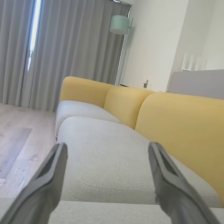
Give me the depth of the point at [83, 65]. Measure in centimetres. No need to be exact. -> 362 centimetres.
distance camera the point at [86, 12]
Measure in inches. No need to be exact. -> 139 inches.
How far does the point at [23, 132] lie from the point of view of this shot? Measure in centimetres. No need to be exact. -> 207 centimetres.
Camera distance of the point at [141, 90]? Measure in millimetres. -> 1900 millimetres.
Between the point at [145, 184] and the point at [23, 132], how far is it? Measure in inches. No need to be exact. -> 68 inches.
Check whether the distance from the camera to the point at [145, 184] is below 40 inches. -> Yep.
